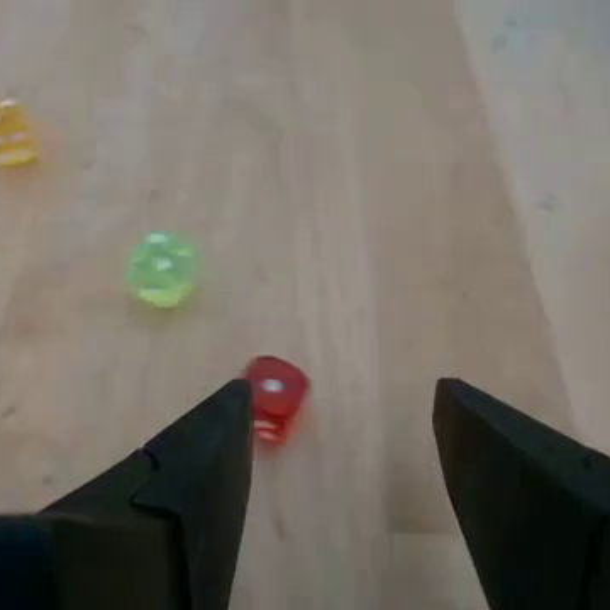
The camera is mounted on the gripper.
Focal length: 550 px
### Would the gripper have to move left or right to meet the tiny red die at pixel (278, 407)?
It's left for the tiny red die at pixel (278, 407).

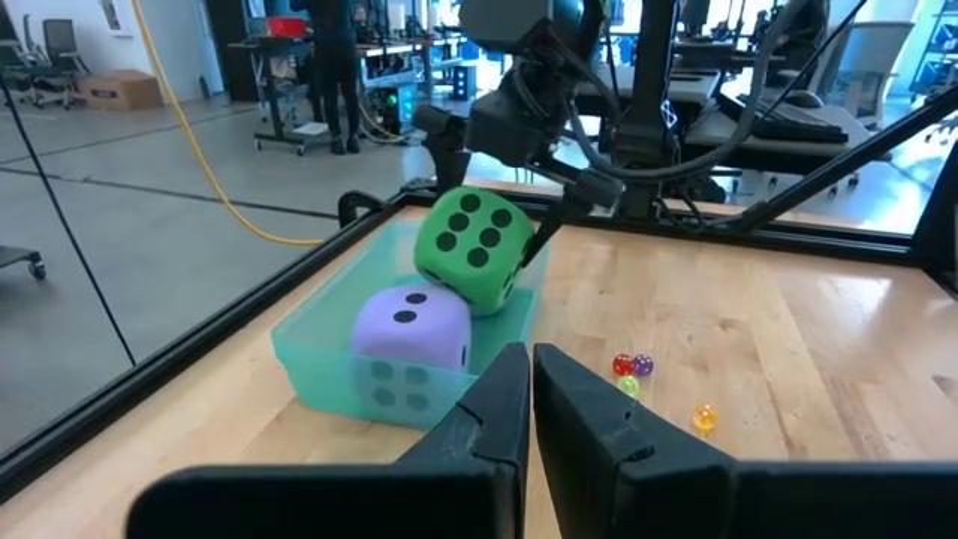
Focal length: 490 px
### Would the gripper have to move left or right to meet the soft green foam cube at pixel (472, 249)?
It's left for the soft green foam cube at pixel (472, 249).

